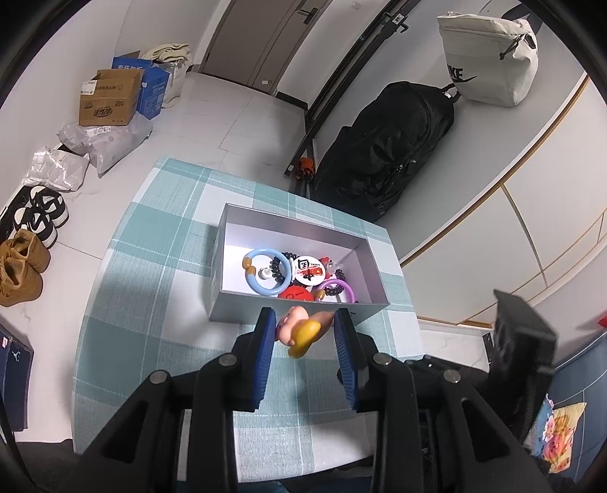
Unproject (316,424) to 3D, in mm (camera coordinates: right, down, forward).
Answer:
(13, 163, 188)

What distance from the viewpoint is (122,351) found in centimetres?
14.2

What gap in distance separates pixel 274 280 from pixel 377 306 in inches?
4.68

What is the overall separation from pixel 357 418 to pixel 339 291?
0.162m

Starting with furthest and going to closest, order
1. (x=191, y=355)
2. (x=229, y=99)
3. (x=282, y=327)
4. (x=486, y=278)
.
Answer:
(x=229, y=99), (x=486, y=278), (x=191, y=355), (x=282, y=327)

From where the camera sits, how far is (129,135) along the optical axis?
2.221 ft

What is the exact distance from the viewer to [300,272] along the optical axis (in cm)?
27.6

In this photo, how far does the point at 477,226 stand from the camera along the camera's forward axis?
429 millimetres

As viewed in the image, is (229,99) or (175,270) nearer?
(175,270)

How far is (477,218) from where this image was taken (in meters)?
0.408

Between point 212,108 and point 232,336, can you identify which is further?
point 212,108

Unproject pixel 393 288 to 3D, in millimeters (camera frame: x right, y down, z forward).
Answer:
(152, 50, 369)

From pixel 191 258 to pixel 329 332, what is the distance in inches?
6.88

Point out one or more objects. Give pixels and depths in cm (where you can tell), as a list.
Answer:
- round badge (309,271): 28.1 cm
- blue ring (266,271)
- grey open box (253,306): 18.9 cm
- white bag (489,65)
- green-and-white cloth (159,266): 20.5 cm
- black bag (387,152): 45.5 cm

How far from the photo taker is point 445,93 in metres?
0.397

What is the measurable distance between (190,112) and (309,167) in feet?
2.833

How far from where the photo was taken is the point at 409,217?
532mm

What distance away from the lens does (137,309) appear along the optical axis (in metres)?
0.170
